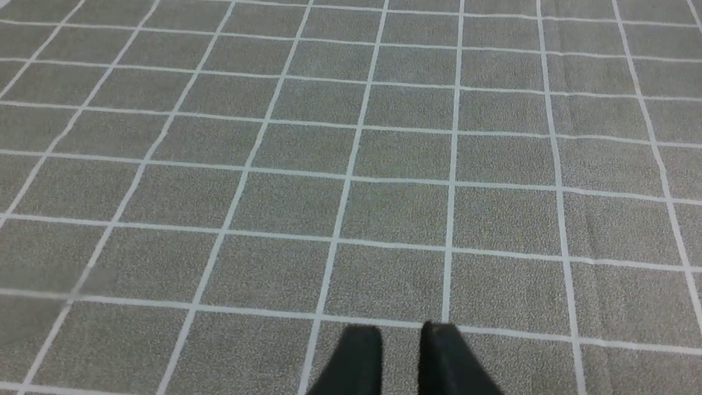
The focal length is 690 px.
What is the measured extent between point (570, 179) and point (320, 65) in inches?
6.27

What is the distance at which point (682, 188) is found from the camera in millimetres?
315

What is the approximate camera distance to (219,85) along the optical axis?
387 mm

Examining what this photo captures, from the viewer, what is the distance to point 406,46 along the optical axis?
41.1 cm

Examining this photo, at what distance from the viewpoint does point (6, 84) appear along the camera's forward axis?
0.393 meters

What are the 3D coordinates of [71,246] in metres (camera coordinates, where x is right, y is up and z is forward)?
(-0.120, -0.021, 0.300)

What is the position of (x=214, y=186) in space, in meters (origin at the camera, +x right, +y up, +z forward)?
(-0.064, 0.005, 0.325)

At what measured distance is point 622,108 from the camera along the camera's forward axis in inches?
14.21

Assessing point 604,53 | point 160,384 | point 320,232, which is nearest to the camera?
point 160,384

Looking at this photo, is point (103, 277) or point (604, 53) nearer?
point (103, 277)

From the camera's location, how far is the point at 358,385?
0.306 ft

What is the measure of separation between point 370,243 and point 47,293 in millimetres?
132

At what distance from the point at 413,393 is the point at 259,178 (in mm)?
134

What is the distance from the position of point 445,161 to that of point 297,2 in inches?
7.22

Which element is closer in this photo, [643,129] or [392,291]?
[392,291]

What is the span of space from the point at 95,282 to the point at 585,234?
0.678ft

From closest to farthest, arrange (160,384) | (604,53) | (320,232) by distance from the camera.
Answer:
(160,384)
(320,232)
(604,53)

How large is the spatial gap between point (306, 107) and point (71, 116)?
0.405ft

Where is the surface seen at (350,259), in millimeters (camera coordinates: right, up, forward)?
(0, -26, 290)

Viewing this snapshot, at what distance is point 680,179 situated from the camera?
319 mm

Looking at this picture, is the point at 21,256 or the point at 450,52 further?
the point at 450,52

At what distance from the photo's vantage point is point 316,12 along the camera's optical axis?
44.5cm

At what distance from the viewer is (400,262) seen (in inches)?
11.34
